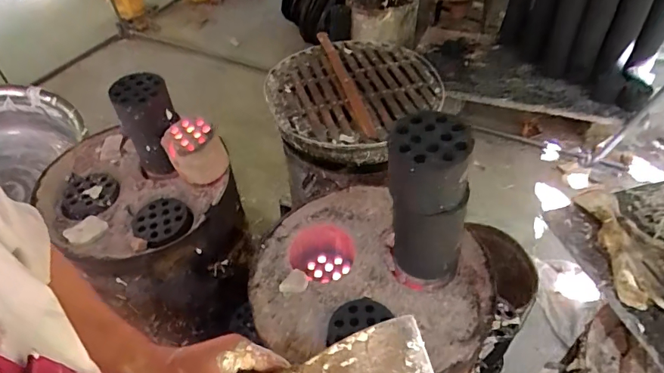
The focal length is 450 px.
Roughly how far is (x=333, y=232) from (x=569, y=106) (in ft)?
5.64

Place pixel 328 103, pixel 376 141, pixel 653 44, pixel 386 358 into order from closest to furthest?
pixel 386 358, pixel 376 141, pixel 328 103, pixel 653 44

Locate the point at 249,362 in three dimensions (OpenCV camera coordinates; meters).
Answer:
(-0.069, 0.149, 0.381)

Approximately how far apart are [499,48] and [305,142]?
2.06 metres

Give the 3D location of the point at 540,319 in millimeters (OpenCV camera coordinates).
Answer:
(711, 453, 1538)

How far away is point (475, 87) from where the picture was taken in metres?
2.01

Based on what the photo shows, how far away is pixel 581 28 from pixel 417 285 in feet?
7.56

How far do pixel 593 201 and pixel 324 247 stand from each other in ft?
1.49

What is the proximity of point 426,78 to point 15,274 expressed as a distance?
0.89 metres

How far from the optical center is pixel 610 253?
0.66m

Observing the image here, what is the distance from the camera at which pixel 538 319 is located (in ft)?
5.05

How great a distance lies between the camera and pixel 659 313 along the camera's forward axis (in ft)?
2.01

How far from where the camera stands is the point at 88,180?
0.89 metres

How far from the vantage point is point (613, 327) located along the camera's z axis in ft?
2.45

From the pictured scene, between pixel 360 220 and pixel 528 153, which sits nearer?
pixel 360 220

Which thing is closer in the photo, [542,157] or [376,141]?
[376,141]

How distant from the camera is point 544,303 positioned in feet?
5.09

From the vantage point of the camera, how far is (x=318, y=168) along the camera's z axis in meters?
0.99

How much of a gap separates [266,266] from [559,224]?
1.581ft

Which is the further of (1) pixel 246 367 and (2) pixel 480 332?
(2) pixel 480 332

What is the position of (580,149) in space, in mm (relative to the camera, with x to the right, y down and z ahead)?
(1172, -177, 2127)

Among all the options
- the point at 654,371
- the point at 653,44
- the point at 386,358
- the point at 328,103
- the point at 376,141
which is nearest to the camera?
the point at 386,358

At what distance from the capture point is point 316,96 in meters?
0.99
